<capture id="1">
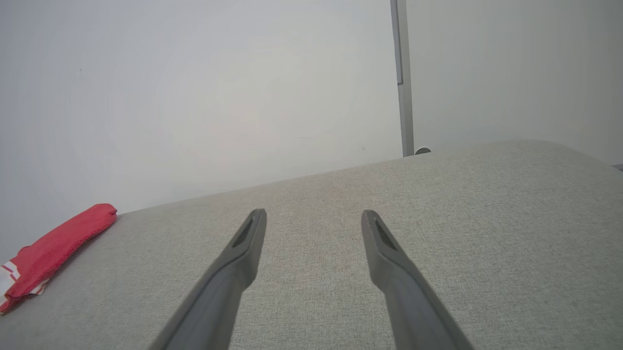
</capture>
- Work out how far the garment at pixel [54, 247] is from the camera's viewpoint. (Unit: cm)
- Estimated at 41.1cm.
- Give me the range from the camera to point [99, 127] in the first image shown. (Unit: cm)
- Estimated at 63.5cm.
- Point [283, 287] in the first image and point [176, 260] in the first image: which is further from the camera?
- Point [176, 260] in the first image is the more distant one.
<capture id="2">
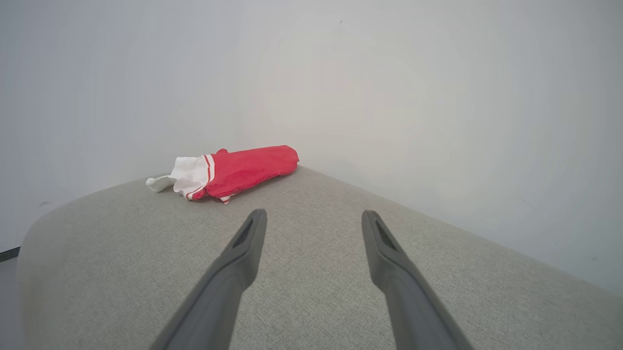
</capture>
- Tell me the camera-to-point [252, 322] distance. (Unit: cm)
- Close to 21.9cm.
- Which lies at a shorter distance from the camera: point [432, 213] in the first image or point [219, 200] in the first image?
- Point [432, 213] in the first image, it seems.
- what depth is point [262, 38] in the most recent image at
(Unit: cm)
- The depth is 77.0cm.
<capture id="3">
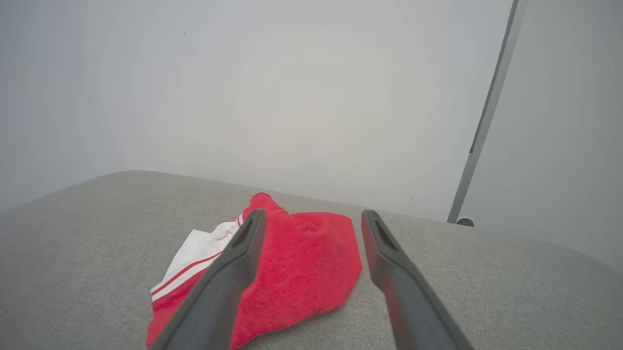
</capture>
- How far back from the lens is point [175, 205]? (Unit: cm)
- I'd estimate 44.1cm.
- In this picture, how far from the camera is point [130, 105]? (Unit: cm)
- 76.3cm, roughly.
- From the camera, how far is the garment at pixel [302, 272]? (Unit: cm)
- Around 23.2cm.
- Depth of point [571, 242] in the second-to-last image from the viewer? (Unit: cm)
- About 42.0cm from the camera.
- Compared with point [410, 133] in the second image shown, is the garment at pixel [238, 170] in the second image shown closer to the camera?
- yep
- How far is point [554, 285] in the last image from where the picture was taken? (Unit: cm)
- It's about 29.1cm away.
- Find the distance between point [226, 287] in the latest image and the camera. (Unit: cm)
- About 7.4cm from the camera.
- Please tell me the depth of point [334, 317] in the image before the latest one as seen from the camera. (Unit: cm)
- 22.4cm or so.
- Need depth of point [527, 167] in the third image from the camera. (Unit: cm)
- Roughly 53.5cm from the viewpoint.
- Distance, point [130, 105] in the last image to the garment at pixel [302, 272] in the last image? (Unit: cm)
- Straight line: 84.9cm.
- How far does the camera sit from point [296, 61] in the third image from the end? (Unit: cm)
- It's about 53.0cm away.
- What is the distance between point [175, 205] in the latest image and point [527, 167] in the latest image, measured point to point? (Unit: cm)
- approx 75.8cm
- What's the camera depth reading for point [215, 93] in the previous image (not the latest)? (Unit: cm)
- Somewhere near 100.6cm.
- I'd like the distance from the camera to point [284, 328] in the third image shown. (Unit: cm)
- Roughly 22.5cm.
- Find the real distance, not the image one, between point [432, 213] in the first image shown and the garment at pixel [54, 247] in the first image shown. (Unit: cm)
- I get 63.0cm.
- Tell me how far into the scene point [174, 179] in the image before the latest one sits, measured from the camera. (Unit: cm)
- It's 42.3cm away.
